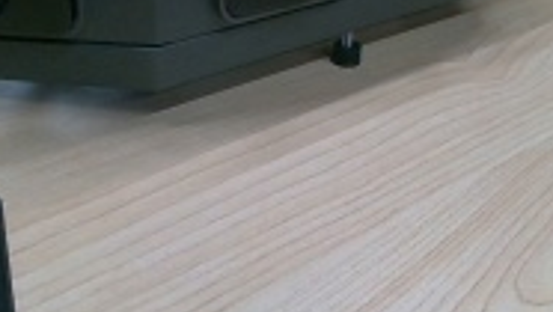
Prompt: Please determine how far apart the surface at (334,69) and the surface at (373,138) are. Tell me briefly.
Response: Best guess: 0.069 m.

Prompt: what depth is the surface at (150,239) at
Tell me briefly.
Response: Roughly 0.214 m from the viewpoint.

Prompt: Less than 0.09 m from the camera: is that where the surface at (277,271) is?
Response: no

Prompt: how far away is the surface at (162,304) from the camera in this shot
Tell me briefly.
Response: Around 0.189 m.

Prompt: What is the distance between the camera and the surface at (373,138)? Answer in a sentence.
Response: It's roughly 0.284 m from the lens.

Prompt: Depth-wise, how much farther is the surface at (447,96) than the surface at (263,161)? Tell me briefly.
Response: Close to 0.066 m.

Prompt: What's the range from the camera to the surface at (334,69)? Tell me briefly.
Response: Roughly 0.342 m.

